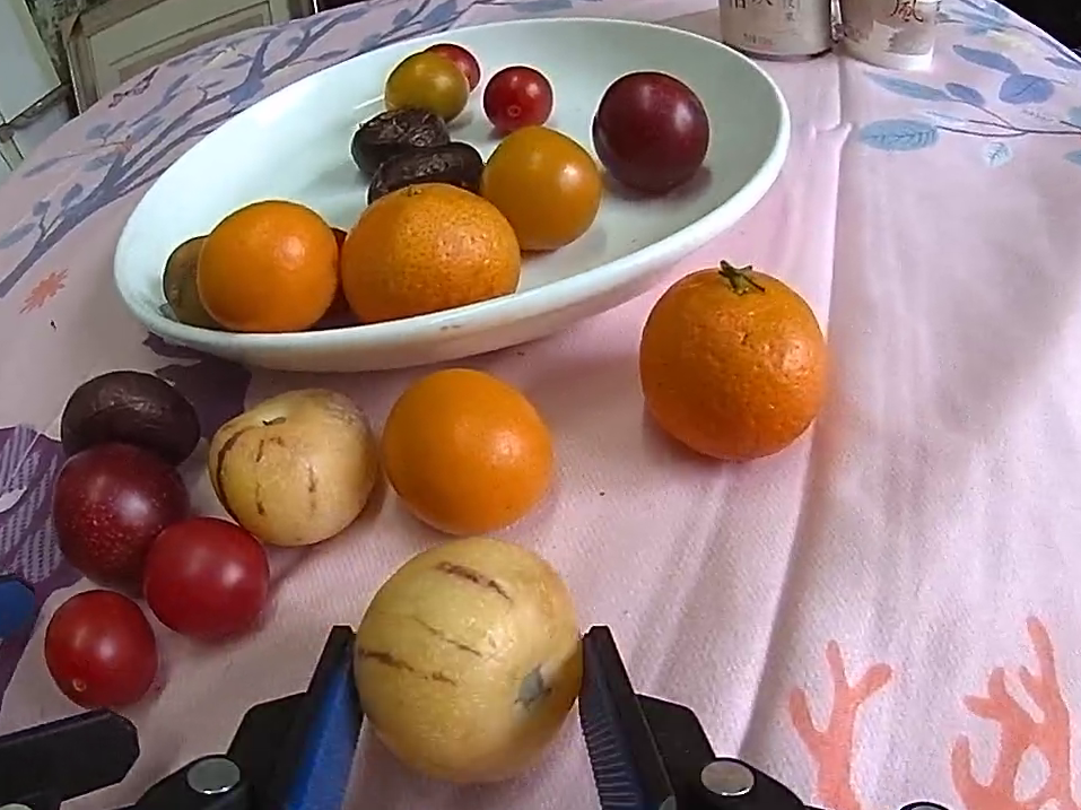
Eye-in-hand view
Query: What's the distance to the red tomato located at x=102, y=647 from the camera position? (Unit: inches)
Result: 5.4 inches, roughly.
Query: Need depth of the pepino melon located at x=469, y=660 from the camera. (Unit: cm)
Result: Looks like 9.8 centimetres.
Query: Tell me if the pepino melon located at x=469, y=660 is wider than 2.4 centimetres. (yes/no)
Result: yes
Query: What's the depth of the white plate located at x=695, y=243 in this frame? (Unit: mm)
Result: Roughly 158 millimetres.
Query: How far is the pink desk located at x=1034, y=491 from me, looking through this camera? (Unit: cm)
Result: It's 12.5 centimetres away.
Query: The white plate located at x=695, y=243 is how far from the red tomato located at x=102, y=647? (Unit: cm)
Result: About 16.9 centimetres apart.
